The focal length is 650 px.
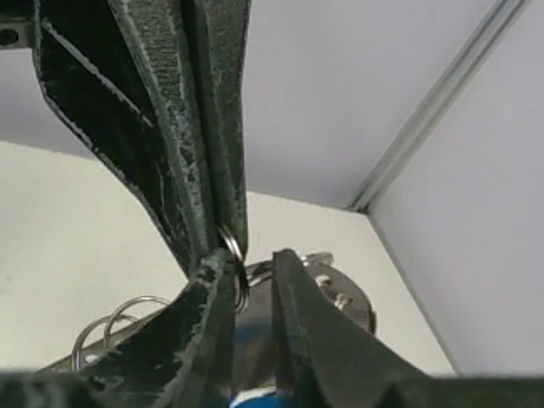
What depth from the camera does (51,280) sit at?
2.175 feet

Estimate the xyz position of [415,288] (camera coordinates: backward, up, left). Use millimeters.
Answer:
(-1010, -129, -221)

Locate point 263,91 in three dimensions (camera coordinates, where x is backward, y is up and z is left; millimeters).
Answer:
(-923, 161, 12)

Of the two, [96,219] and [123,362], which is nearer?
[123,362]

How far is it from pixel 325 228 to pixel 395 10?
332 mm

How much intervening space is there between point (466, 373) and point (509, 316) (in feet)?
0.348

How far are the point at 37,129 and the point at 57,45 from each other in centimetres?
72.8

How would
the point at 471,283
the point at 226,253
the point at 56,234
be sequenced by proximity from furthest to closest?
the point at 471,283, the point at 56,234, the point at 226,253

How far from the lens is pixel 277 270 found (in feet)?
0.423

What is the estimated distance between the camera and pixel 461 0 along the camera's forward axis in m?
0.918

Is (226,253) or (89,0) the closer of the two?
(226,253)

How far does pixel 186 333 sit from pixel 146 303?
0.627 metres

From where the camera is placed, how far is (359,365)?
0.274ft

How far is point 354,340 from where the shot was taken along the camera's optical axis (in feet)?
0.307

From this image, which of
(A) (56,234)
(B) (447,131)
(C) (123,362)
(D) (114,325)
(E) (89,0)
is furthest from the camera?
(B) (447,131)

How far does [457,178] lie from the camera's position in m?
0.980

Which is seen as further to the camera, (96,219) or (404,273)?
(404,273)

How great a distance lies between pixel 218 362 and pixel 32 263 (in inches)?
24.18

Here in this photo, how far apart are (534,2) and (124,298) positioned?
0.687 metres

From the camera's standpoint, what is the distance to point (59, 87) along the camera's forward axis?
17.9 centimetres

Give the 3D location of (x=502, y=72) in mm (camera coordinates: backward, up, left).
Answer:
(-939, 190, -333)

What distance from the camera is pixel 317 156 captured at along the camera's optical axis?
104.5 centimetres

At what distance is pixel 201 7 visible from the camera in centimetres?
14.4
